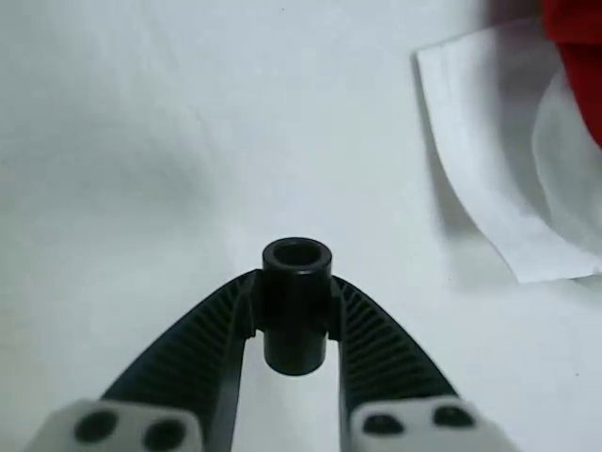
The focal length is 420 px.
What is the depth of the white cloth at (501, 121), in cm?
18.0
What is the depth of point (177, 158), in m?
0.194
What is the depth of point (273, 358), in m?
0.137
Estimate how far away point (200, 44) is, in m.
0.178
